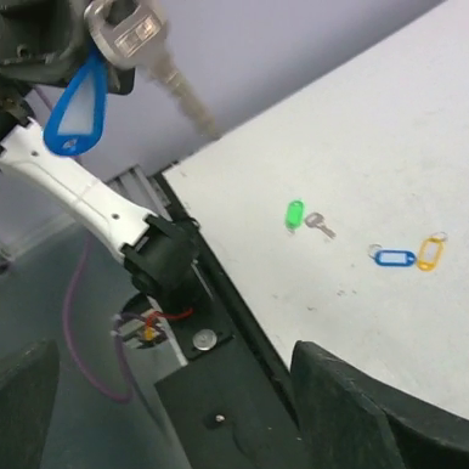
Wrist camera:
Ignoring sideways offset, the blue tag at (77, 122) is ahead of the fingertips along the gripper's axis by 6.4 centimetres.
The TCP must translate sideways to align with the blue tag at (77, 122), by 3.3 centimetres left.
